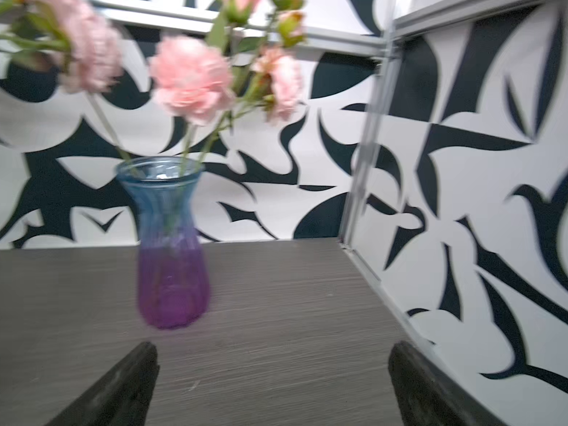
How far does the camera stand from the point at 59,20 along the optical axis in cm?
17.4

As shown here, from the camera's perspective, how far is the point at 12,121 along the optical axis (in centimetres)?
41.6

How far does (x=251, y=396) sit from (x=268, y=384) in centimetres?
2.5

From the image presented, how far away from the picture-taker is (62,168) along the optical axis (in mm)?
462

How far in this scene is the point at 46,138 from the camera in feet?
1.435

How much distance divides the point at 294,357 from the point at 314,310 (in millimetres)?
95

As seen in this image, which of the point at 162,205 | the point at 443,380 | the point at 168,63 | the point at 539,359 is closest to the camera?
the point at 443,380

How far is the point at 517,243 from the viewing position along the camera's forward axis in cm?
32.8

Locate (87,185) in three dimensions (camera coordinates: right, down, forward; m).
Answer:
(-0.401, -0.053, 0.484)

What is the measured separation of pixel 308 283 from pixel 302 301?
0.049 metres

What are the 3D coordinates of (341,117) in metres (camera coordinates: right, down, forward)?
(0.130, -0.204, 0.559)

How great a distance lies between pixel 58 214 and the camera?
48.9cm

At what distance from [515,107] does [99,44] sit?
1.560 ft

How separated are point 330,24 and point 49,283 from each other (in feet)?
2.193

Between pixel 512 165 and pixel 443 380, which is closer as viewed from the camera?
pixel 443 380

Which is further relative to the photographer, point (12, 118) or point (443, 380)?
point (12, 118)

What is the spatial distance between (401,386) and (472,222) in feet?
1.283

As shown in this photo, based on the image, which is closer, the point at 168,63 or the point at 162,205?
the point at 168,63

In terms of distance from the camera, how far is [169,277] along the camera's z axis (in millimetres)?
313

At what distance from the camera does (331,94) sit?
53.3 centimetres

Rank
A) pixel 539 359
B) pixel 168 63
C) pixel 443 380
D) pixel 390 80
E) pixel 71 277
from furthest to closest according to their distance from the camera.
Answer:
pixel 390 80 → pixel 71 277 → pixel 539 359 → pixel 168 63 → pixel 443 380

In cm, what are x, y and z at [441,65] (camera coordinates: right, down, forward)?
(27.6, -24.2, 43.6)

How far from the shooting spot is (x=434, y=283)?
1.471 ft
